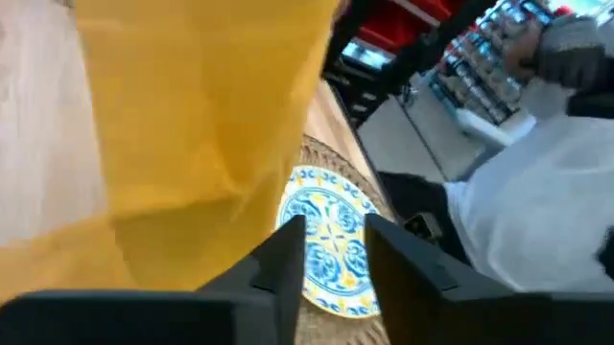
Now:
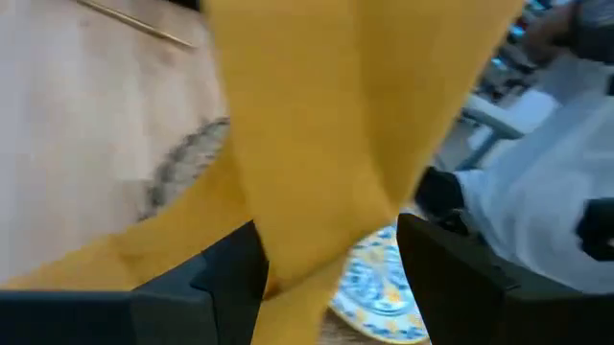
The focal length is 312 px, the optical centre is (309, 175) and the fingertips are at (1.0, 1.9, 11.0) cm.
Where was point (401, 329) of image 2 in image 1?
[351, 306]
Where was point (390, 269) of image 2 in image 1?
[350, 259]
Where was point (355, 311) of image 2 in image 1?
[310, 288]
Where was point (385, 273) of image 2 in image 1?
[344, 261]
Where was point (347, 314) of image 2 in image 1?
[304, 289]
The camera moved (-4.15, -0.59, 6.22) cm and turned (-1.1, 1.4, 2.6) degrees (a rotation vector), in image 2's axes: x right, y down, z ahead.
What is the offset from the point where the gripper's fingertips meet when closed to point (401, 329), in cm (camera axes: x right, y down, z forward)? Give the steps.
In image 1: (351, 306)
Lens distortion: small
Without the rotation = (351, 306) rotated by (1.1, -1.4, -2.6) degrees = (349, 297)
Shift in x = 349 - 401 = -52 px
Pixels from centre = 349 - 309 = 40 px
Depth = (focal length * move right - pixels from centre * move ahead) / shift = (312 * (-4.15) - 40 * 6.22) / (-52) = (-1294.8 - 248.8) / (-52) = -1543.6 / (-52) = 29.7 cm
Right of the camera = (x - centre x) * depth / focal length = (401 - 309) * 29.7 / 312 = 8.8 cm
Down from the camera = (y - centre y) * depth / focal length = (329 - 175) * 29.7 / 312 = 14.7 cm
Offset = (right, down, depth) - fingertips = (8.8, 14.7, 29.7) - (1.0, 1.9, 11.0) = (7.8, 12.8, 18.7) cm
Between the fingers? no
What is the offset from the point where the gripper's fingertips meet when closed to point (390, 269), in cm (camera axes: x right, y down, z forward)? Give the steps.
In image 1: (350, 259)
Lens distortion: small
Without the rotation = (350, 259) rotated by (1.1, -1.4, -2.6) degrees = (346, 251)
Shift in x = 346 - 390 = -44 px
Pixels from centre = 346 - 309 = 37 px
Depth = (focal length * move right - pixels from centre * move ahead) / shift = (312 * (-4.15) - 37 * 6.22) / (-44) = (-1294.8 - 230.14) / (-44) = -1524.94 / (-44) = 34.7 cm
Right of the camera = (x - centre x) * depth / focal length = (390 - 309) * 34.7 / 312 = 9.0 cm
Down from the camera = (y - centre y) * depth / focal length = (269 - 175) * 34.7 / 312 = 10.5 cm
Offset = (right, down, depth) - fingertips = (9.0, 10.5, 34.7) - (1.0, 1.9, 11.0) = (8.0, 8.6, 23.7) cm
Between the fingers? no
